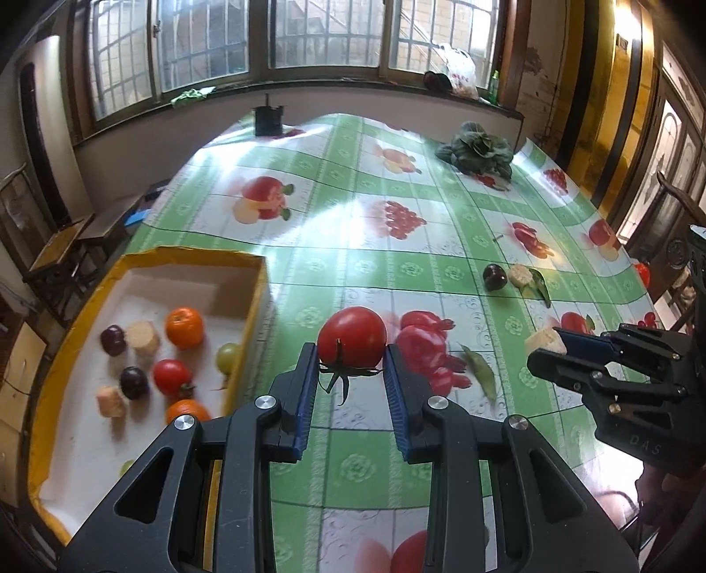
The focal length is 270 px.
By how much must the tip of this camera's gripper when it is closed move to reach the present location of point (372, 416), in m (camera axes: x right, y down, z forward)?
(0.017, 0.058, 0.050)

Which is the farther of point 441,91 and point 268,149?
point 441,91

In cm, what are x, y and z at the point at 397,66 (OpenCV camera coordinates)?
(25.2, -115.8, 105.1)

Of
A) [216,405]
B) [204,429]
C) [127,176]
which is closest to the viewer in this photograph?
[204,429]

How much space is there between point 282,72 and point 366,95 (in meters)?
0.464

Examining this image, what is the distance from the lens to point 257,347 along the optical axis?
212 millimetres

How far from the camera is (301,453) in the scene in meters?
0.068

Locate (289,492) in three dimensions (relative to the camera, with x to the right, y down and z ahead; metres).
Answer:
(-0.040, 0.134, 0.138)

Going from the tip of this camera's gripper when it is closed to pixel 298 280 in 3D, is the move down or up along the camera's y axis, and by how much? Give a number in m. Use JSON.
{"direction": "up", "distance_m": 0.043}

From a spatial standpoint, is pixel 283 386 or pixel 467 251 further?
pixel 467 251

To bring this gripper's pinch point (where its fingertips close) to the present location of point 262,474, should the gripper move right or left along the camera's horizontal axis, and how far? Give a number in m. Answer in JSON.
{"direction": "left", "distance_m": 0.021}

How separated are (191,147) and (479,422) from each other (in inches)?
63.34

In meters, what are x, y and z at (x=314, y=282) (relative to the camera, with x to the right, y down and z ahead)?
(-0.035, -0.006, 0.270)

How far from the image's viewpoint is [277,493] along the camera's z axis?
0.137 metres

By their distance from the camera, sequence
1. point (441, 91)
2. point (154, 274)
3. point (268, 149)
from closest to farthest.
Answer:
point (154, 274) → point (268, 149) → point (441, 91)

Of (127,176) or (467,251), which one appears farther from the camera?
(127,176)

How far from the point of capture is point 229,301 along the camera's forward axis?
0.241 m

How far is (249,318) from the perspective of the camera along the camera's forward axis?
7.20 inches

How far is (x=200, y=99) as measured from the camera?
952 millimetres

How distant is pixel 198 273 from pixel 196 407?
5.67 inches

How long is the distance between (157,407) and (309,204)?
30.5cm

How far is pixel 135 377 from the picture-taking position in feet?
0.519

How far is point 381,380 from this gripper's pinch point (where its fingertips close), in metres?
0.083

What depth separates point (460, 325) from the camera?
0.239 metres

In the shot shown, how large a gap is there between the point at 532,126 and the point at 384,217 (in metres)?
1.483

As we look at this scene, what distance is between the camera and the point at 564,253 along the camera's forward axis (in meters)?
0.339

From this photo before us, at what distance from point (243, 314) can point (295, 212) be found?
16.9 centimetres
